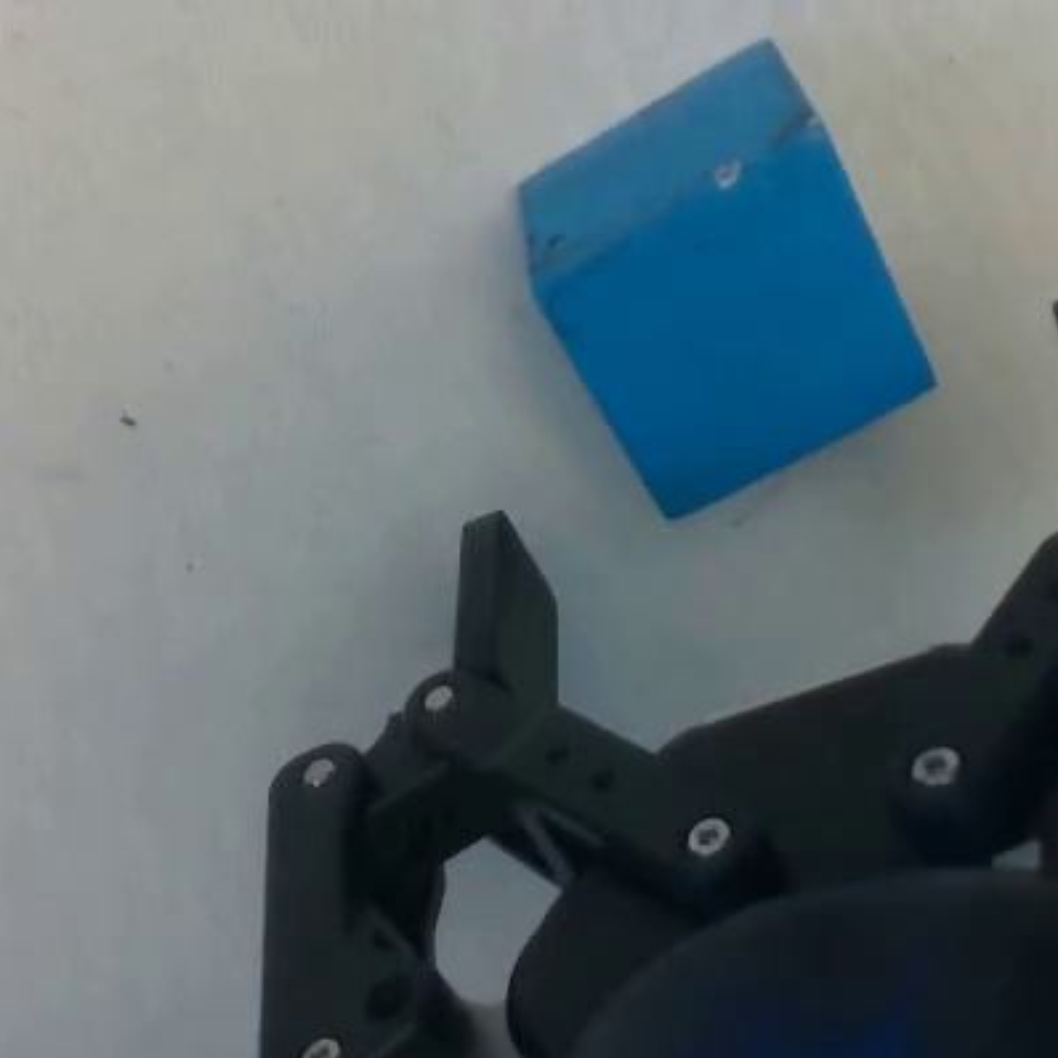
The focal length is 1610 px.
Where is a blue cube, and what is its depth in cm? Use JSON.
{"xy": [727, 275], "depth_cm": 24.8}
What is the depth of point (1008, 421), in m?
0.32
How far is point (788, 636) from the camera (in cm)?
34.8
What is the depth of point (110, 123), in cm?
27.6
